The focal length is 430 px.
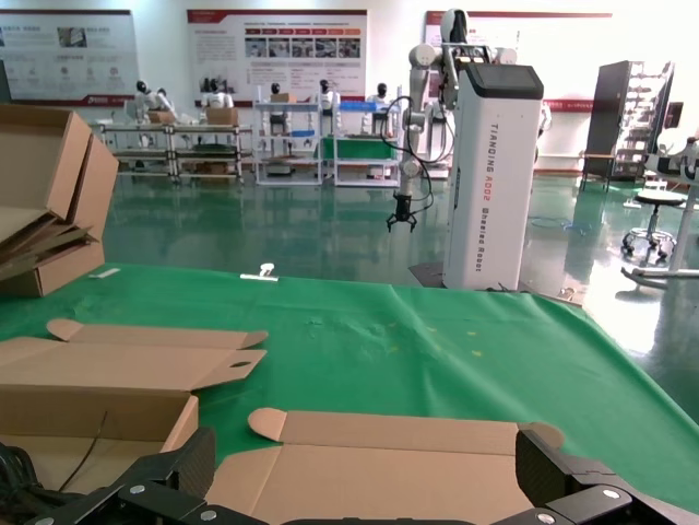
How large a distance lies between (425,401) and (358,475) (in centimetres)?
13.3

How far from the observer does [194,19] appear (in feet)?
16.881

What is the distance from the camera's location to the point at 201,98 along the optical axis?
5.406 m

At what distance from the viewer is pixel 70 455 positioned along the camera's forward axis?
0.389m

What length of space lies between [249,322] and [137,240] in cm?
289.9

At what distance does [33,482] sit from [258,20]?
5791 mm

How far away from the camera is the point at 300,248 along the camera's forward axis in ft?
10.004

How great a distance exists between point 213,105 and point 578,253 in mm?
4442

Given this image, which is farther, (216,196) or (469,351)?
(216,196)

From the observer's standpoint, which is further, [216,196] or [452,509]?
[216,196]

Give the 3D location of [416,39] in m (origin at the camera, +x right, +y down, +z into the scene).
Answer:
(0.773, -2.676, 5.061)

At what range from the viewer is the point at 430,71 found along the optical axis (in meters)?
1.766

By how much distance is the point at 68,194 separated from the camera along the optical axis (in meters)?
0.703

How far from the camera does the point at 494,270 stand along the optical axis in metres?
1.528

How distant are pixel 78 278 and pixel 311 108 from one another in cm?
466.3

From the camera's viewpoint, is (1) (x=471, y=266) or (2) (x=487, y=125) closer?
(2) (x=487, y=125)

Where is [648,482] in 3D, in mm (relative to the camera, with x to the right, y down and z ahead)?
(264, 194, 376)

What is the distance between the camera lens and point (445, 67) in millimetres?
1711

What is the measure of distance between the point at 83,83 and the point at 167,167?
1441 millimetres

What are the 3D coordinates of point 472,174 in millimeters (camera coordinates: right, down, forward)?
(405, -304, 1437)

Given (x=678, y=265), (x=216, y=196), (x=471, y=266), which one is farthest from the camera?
(x=216, y=196)

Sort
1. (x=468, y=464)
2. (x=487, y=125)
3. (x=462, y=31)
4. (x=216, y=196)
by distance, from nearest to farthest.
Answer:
1. (x=468, y=464)
2. (x=487, y=125)
3. (x=462, y=31)
4. (x=216, y=196)

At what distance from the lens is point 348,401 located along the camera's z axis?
1.549 feet
